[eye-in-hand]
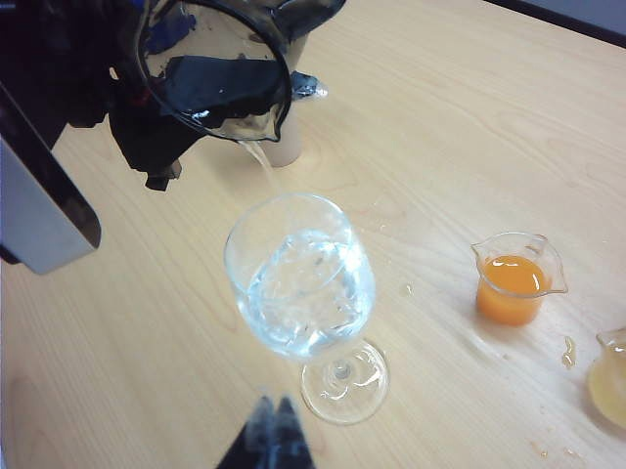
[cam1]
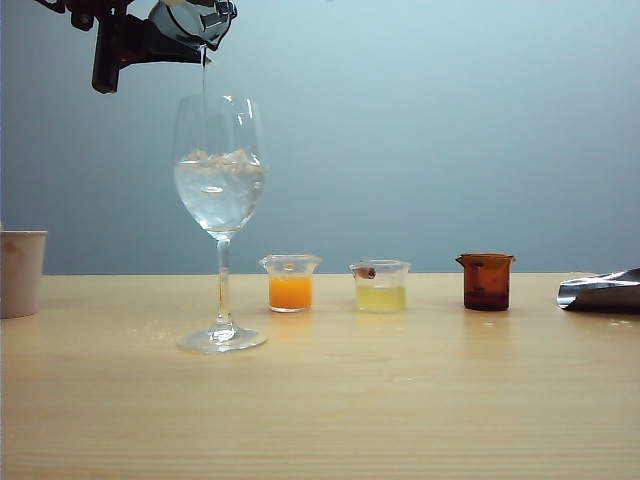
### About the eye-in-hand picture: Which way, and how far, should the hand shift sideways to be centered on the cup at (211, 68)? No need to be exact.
4 cm to the left

